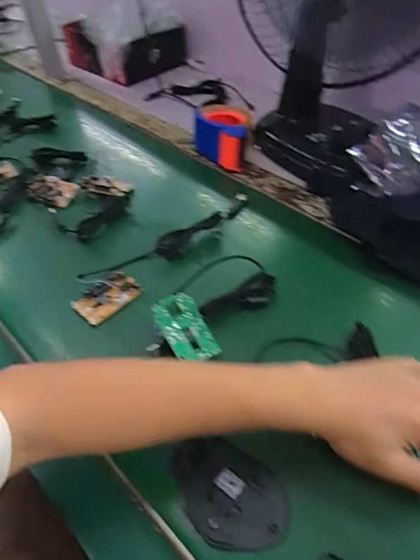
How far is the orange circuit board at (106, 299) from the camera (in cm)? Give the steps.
Edge pixels: (80, 316), (132, 277)
Physical span ≈ 8.1 cm
Apparent span = √((132 - 80)² + (316 - 277)²) = 65 px
Focal length ≈ 430 px
Distance from the camera = focal length · physical span / apparent span = 430 · 8.1 / 65 = 53.6 cm
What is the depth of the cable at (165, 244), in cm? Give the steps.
Edge pixels: (80, 279), (246, 195)
Physical span ≈ 25.6 cm
Apparent span = √((246 - 80)² + (279 - 195)²) = 186 px
Distance from the camera = focal length · physical span / apparent span = 430 · 25.6 / 186 = 59.2 cm
